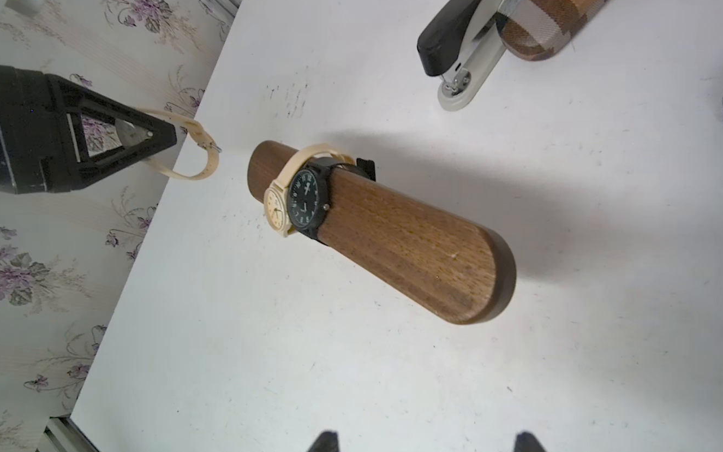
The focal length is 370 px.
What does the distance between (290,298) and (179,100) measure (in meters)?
0.530

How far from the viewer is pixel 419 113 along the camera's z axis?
1.166 feet

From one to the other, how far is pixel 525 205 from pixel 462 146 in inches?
3.20

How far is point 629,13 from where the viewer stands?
252 mm

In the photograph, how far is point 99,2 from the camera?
662 millimetres

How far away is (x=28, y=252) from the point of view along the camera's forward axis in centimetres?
60.9

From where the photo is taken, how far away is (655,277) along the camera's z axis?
0.614 feet

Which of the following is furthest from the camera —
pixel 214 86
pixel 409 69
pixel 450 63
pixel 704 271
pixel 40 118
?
pixel 214 86

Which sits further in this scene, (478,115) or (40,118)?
(478,115)

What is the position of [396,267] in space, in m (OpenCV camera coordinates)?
(0.022, 0.022, 0.208)

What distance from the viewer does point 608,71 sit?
0.811 ft

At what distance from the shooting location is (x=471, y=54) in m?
0.302

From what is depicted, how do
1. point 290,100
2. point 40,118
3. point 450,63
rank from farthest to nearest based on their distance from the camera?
1. point 290,100
2. point 450,63
3. point 40,118

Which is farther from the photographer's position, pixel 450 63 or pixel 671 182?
pixel 450 63

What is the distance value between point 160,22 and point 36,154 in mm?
582

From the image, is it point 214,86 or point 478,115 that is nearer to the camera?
point 478,115

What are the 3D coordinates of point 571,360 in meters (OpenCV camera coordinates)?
(0.127, 0.075, 0.201)

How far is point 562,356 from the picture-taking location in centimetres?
20.5

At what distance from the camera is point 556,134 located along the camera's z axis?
0.842 feet

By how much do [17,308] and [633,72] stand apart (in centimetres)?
79.2

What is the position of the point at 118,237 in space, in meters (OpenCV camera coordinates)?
(-0.395, 0.021, 0.684)

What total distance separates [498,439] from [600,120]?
0.212 meters

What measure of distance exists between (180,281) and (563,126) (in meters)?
0.489
